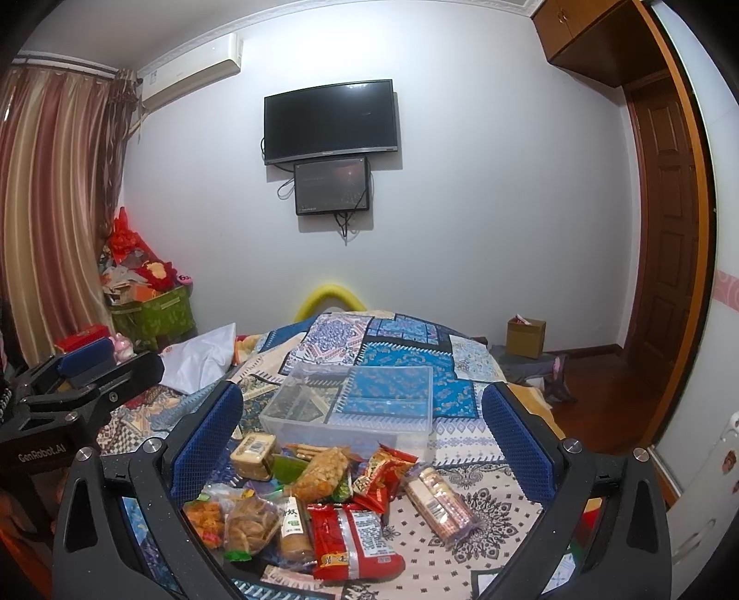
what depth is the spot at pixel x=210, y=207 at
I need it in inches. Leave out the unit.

60

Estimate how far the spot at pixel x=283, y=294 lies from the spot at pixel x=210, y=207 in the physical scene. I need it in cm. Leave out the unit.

74

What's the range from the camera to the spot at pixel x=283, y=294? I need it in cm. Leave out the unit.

165

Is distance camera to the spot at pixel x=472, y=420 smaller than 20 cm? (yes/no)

no

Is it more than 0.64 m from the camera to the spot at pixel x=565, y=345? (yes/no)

yes

